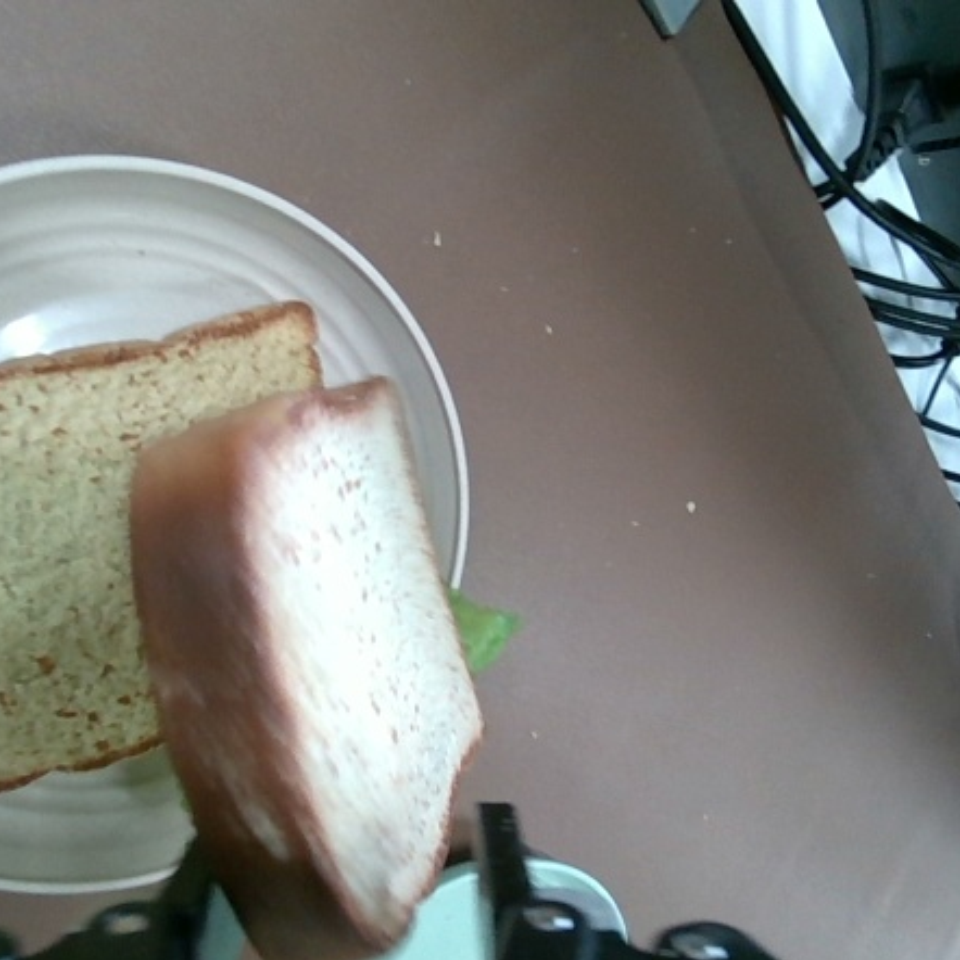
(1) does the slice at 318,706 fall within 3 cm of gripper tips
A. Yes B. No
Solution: B
